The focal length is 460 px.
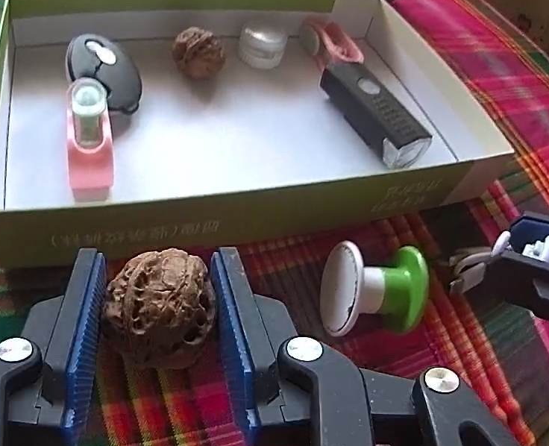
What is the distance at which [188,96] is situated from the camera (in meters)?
0.224

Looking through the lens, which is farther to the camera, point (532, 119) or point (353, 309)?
point (532, 119)

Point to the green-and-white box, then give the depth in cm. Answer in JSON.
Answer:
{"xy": [231, 220], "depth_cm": 16.2}

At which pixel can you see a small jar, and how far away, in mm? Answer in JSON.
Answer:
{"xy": [262, 45], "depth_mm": 242}

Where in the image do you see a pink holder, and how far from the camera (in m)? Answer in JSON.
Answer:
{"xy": [91, 145], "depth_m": 0.164}

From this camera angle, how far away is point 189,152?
20.3 cm

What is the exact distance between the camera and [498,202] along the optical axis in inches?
9.69

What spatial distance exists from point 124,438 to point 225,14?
0.227 m

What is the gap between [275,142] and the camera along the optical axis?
221 millimetres

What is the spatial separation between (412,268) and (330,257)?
32 millimetres

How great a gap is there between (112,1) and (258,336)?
20.5cm

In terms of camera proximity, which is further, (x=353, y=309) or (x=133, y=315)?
(x=353, y=309)

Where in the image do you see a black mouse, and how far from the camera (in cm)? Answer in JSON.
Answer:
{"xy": [104, 71], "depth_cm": 19.0}

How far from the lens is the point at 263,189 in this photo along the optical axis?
0.502 feet

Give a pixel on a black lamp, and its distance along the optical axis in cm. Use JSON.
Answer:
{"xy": [377, 108], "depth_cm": 22.3}

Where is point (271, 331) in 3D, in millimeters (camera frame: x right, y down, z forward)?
(0, 23, 94)

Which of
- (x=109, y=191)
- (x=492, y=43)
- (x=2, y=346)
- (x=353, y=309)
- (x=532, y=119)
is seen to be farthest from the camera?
(x=492, y=43)

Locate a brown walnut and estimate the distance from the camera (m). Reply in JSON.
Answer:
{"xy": [160, 306], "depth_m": 0.100}

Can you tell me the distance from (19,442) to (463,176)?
0.668 feet

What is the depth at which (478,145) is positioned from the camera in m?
0.236

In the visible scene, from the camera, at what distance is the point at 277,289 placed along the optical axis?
17.8cm

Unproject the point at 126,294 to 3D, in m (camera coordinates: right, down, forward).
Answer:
(-0.033, 0.017, 0.102)

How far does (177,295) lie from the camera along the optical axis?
10.3 cm
